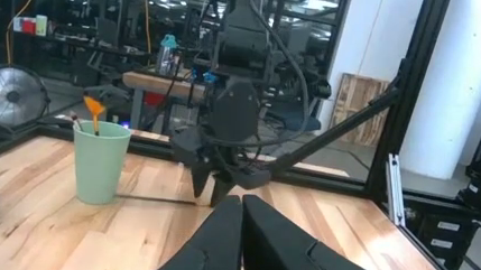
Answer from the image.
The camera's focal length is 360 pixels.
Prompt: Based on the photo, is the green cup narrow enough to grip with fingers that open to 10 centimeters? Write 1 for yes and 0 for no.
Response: 1

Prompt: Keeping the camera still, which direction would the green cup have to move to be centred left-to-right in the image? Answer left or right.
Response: right

